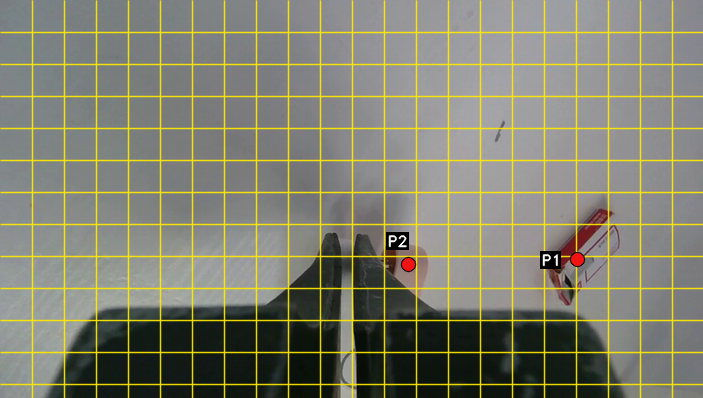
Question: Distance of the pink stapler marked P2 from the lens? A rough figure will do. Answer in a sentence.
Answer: Relative to the camera, the pink stapler marked P2 sits at a depth of 159 millimeters.

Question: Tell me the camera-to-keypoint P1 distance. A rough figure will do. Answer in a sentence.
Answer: Relative to the camera, keypoint P1 sits at a depth of 258 millimeters.

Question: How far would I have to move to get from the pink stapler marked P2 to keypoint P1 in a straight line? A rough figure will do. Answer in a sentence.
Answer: The distance of the pink stapler marked P2 from keypoint P1 is about 170 millimeters.

